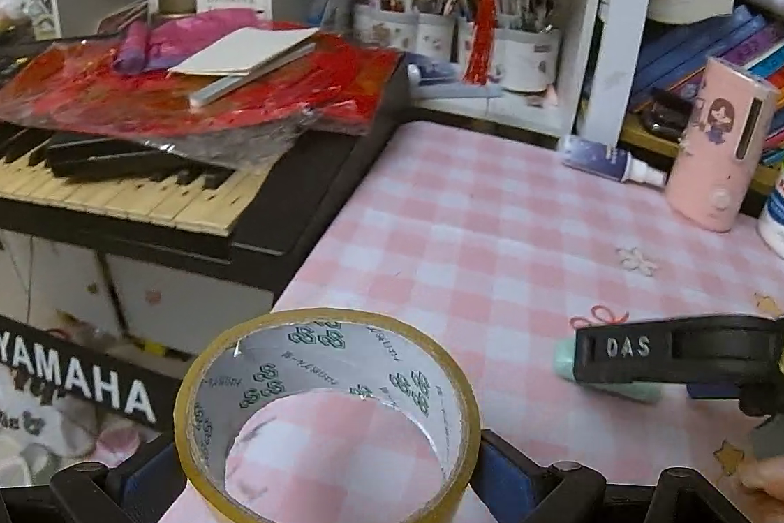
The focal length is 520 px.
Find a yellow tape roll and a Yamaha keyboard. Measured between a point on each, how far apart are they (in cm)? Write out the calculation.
Yellow tape roll: pixel (291, 352), depth ~ 16.0 cm
Yamaha keyboard: pixel (109, 195), depth ~ 39.4 cm
Offset across the image ~ 20.2 cm
Depth offset = 39.4 - 16.0 = 23.4 cm
Straight-line distance = sqrt(offset across the image**2 + depth offset**2) = sqrt(20.2**2 + 23.4**2) = 30.9 cm
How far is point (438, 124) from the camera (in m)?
0.57
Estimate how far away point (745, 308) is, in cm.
33.2
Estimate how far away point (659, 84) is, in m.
0.48
